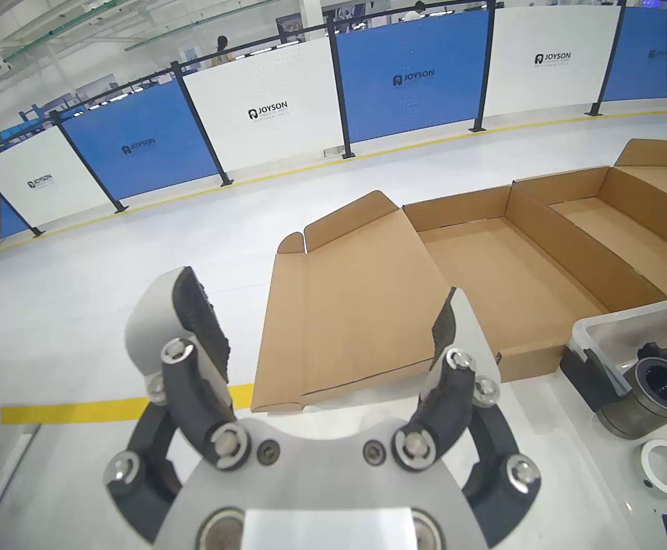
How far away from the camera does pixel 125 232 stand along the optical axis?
2313mm

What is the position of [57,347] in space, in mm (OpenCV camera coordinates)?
(-1570, 424, 1361)

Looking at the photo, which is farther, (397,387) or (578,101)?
(578,101)

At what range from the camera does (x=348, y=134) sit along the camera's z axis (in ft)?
8.555

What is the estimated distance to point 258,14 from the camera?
2.486 meters

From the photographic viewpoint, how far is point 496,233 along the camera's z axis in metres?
0.451

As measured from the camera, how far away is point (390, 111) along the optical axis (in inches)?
97.73

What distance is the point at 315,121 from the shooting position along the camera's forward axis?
98.64 inches

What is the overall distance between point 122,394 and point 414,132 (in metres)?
3.240

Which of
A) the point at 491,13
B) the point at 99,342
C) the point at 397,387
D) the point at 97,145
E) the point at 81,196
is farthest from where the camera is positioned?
the point at 81,196

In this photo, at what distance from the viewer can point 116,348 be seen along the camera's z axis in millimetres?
1272

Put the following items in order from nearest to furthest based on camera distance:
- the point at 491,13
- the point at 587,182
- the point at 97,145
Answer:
1. the point at 587,182
2. the point at 491,13
3. the point at 97,145

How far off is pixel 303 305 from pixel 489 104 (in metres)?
3.313

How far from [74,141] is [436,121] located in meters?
3.777

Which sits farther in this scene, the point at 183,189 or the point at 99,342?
the point at 183,189

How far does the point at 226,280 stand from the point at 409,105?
2.459 m

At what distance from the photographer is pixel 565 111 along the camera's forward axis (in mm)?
2534

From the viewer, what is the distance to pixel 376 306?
0.338m

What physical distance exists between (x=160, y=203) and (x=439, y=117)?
3.136 meters

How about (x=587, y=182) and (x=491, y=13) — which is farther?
(x=491, y=13)

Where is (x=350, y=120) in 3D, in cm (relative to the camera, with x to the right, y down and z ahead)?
(27.8, -158.6, 251.1)

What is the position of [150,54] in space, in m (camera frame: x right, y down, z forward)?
(-1.975, -2.520, 2.618)

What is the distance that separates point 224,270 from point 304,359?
1396 mm
